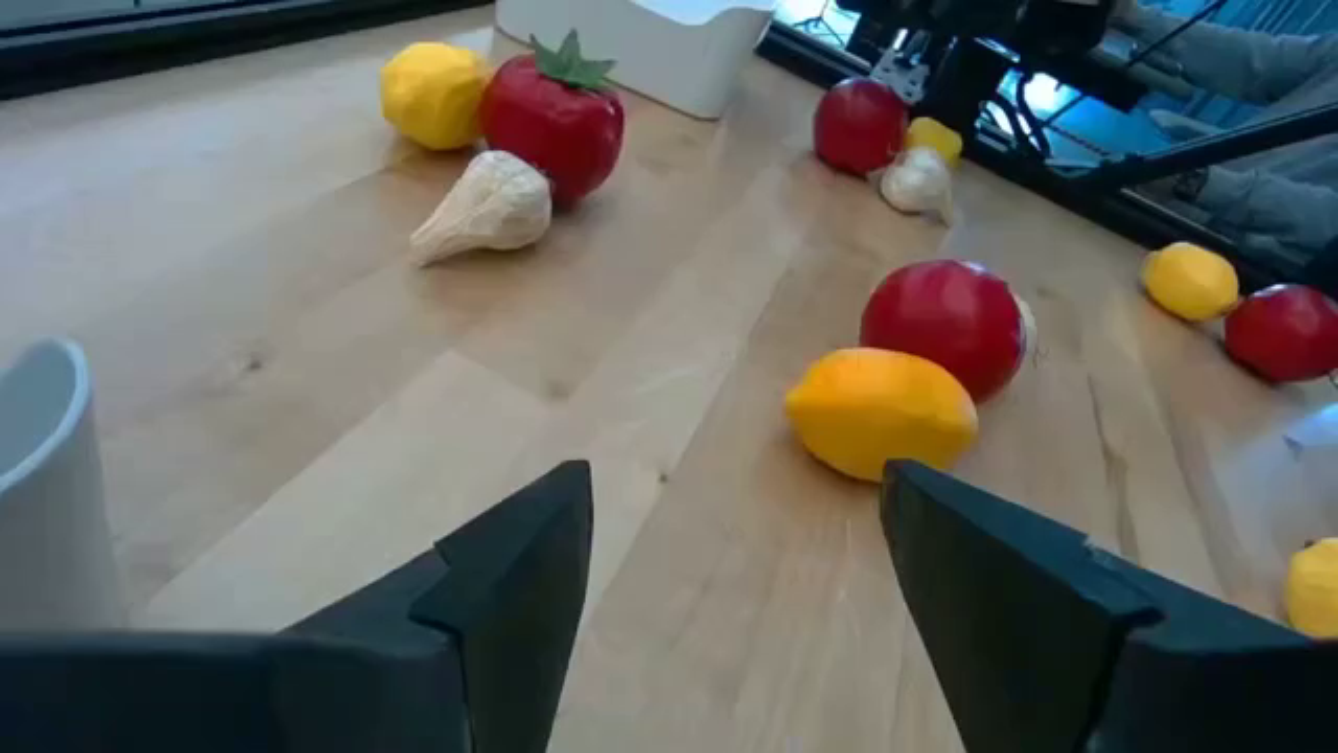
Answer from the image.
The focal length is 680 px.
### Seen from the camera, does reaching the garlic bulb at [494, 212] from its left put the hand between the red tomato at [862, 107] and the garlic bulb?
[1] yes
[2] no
[2]

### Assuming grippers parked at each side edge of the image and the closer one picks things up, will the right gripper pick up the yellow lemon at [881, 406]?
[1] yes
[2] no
[1]

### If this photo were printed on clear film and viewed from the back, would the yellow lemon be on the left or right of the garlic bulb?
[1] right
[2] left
[2]

